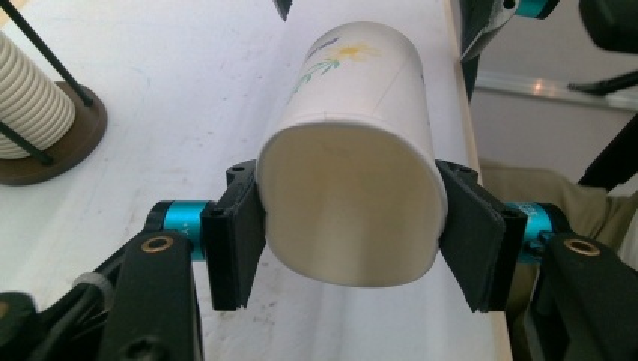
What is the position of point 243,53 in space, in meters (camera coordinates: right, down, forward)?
(-0.080, -0.134, 0.343)

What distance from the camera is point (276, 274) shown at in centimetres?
22.5

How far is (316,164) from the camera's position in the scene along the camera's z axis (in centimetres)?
8.5

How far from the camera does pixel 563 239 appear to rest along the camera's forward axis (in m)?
0.07

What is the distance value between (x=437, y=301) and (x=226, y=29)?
34.2cm

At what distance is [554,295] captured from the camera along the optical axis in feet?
0.21

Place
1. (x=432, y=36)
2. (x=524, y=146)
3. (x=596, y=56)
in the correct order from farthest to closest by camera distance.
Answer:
(x=596, y=56)
(x=524, y=146)
(x=432, y=36)

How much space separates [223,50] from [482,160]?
1.028 feet

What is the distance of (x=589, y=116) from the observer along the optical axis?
94.5 centimetres

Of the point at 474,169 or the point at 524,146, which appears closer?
the point at 474,169

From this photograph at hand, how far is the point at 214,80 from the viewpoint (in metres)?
0.32

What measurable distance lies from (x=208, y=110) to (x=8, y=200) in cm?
17.0

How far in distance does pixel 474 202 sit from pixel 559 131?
107.3 cm

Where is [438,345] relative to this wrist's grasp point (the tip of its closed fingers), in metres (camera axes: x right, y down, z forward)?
(0.065, 0.095, 0.089)

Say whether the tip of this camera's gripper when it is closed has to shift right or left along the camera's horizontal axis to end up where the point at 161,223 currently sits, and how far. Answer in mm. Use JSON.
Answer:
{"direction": "left", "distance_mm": 48}

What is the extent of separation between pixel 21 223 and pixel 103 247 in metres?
0.07

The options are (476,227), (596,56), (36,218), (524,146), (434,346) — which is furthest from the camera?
(596,56)

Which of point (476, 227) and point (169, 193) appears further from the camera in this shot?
point (169, 193)

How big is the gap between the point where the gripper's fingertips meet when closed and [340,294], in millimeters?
125

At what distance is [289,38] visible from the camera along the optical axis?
1.167 ft

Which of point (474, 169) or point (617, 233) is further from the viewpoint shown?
point (617, 233)

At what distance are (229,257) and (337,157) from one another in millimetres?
36

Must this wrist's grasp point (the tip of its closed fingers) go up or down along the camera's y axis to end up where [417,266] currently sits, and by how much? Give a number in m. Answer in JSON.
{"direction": "down", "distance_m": 0.017}

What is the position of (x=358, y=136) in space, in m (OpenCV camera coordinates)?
(0.009, -0.011, 0.078)

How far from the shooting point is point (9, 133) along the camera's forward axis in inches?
8.85

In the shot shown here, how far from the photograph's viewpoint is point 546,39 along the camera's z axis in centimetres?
109.0

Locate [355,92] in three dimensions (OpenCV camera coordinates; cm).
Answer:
(0.9, -2.2, 8.3)
